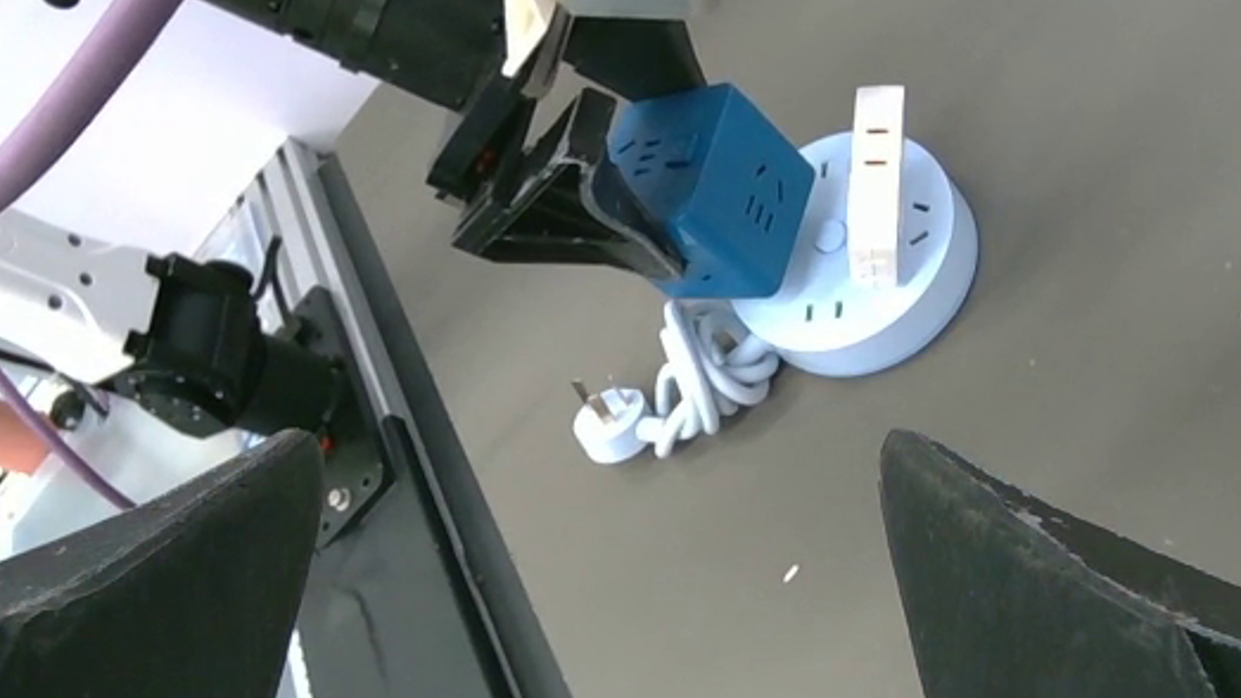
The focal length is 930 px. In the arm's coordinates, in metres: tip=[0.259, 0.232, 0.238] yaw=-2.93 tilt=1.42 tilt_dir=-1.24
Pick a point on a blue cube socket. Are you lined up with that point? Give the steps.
Blue cube socket: at (705, 162)
Spot straight below the gripper: (1017, 648)
Offset right in the picture ≈ -0.043 m
Offset up in the picture ≈ 0.149 m
Picture right, in the arm's axes = (cos(yaw), sin(yaw)) = (cos(-2.93), sin(-2.93)) = (-0.978, -0.210)
Picture up, in the arm's axes = (-sin(yaw), cos(yaw)) = (0.210, -0.978)
Move = offset right · picture right + offset up · picture up = -0.043 · (-0.978, -0.210) + 0.149 · (0.210, -0.978) = (0.073, -0.137) m
Target = tip + move = (0.259, 0.232) + (0.073, -0.137) = (0.332, 0.095) m
Length of the move = √(0.073² + (-0.137)²) = 0.155 m
Lined up (within 0.02 m)? 0.155 ≥ 0.02, so no
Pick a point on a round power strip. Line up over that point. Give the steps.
Round power strip: at (831, 326)
Spot straight below the gripper: (1017, 648)
Offset right in the picture ≈ -0.037 m
Offset up in the picture ≈ 0.118 m
Picture right, in the arm's axes = (cos(yaw), sin(yaw)) = (cos(-2.93), sin(-2.93)) = (-0.978, -0.210)
Picture up, in the arm's axes = (-sin(yaw), cos(yaw)) = (0.210, -0.978)
Move = offset right · picture right + offset up · picture up = -0.037 · (-0.978, -0.210) + 0.118 · (0.210, -0.978) = (0.061, -0.108) m
Target = tip + move = (0.259, 0.232) + (0.061, -0.108) = (0.320, 0.124) m
Length of the move = √(0.061² + (-0.108)²) = 0.124 m
Lined up before moving (within 0.02 m)? 0.124 ≥ 0.02, so no
